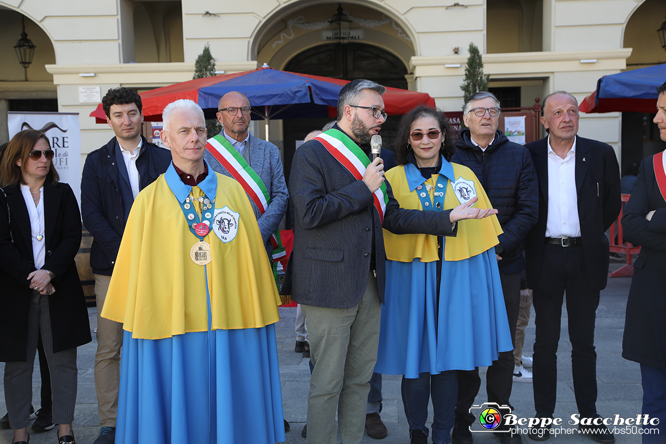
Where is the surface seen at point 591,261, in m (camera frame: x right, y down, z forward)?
(1.61, 0.25, 3.46)

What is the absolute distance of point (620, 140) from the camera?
32.4 ft

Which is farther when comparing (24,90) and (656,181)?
(24,90)

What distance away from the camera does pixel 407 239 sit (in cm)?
319

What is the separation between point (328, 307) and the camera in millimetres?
2812

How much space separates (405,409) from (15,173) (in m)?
2.84

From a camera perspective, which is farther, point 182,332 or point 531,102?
point 531,102

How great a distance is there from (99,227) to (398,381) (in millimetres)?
2578

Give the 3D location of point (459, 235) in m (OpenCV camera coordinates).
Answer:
(0.72, 0.08, 3.15)

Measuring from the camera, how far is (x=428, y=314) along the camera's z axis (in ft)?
10.3

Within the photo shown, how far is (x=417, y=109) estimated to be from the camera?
3.26 m

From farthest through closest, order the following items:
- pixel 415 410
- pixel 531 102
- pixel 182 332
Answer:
1. pixel 531 102
2. pixel 415 410
3. pixel 182 332

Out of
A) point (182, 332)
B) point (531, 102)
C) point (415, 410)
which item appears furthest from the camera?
point (531, 102)

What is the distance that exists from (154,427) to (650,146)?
39.0ft

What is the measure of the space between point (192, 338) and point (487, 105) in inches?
87.9

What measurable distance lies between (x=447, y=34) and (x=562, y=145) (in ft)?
22.6

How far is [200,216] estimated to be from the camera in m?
2.69

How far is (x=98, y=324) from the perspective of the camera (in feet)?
11.7

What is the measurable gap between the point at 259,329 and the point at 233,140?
1.57m

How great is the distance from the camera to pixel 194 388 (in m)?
2.64

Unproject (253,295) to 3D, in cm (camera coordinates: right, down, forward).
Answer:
(-39, 36, 274)

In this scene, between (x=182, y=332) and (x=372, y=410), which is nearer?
(x=182, y=332)

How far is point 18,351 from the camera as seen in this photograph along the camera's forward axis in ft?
11.1
